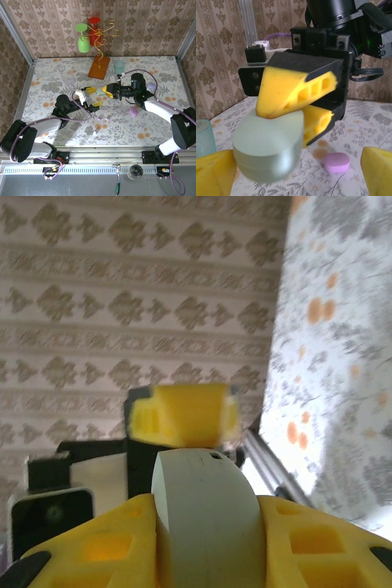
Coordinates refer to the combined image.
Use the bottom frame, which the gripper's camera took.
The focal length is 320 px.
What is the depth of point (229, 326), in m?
0.699
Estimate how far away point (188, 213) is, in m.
0.616
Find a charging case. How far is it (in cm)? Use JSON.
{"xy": [201, 494], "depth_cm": 8.0}
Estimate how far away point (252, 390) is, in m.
0.753
